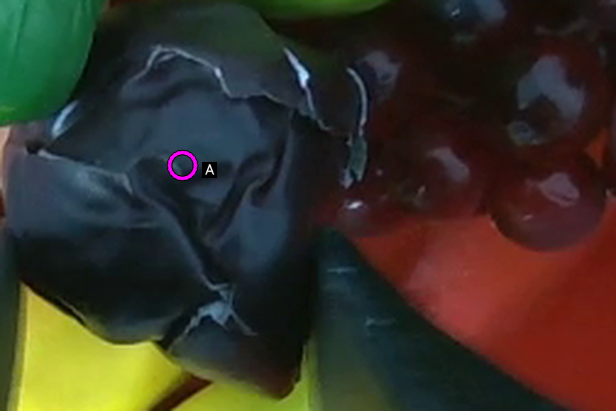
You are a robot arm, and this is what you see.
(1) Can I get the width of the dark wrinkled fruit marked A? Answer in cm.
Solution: Around 4.2 centimetres, I'd say.
